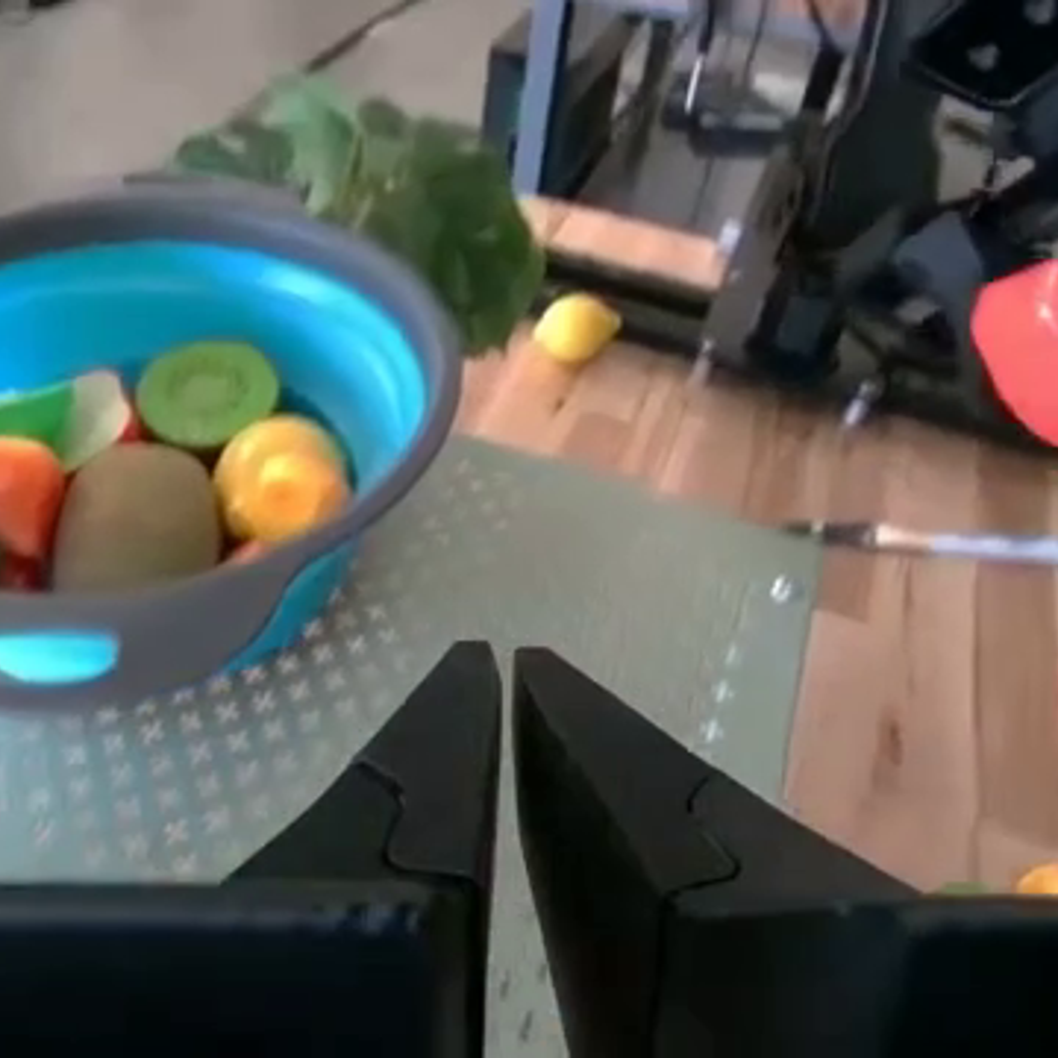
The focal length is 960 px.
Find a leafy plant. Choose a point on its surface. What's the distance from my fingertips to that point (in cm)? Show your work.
Where the fingertips would meet: at (499, 703), depth ~ 11.0 cm
Leafy plant: at (395, 174), depth ~ 40.7 cm
Forward = object depth - fingertip depth = 40.7 - 11.0 = 29.7 cm
Right of the fingertips ~ -1.7 cm
Down from the fingertips ~ -17.4 cm
Total distance = sqrt(forward**2 + right**2 + down**2) = sqrt(29.7**2 + (-1.7)**2 + (-17.4)**2) = 34.5 cm
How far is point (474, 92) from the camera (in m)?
3.266
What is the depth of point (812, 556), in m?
0.344
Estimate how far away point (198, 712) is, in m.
0.286
